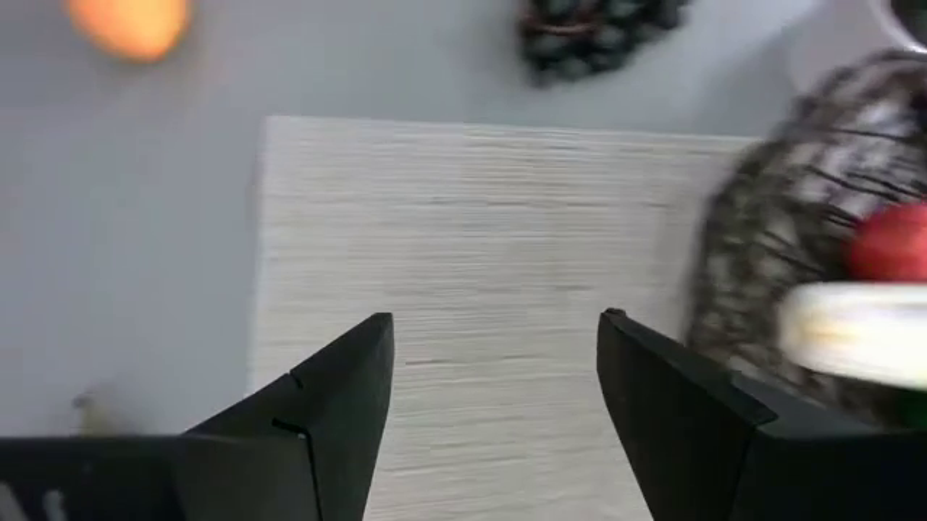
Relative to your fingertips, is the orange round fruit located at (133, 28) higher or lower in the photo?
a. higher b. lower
a

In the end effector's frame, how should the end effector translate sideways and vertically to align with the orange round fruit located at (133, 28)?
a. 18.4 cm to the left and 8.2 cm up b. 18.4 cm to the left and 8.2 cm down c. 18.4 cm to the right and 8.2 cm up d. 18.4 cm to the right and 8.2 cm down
a

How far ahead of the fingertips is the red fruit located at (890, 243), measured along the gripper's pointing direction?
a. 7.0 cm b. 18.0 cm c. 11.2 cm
b

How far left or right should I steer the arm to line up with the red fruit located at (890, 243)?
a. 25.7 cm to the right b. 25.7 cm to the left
a

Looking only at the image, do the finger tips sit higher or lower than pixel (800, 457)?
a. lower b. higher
b

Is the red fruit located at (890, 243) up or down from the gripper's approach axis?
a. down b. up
a

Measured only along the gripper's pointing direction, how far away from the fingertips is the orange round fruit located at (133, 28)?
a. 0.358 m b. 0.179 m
b

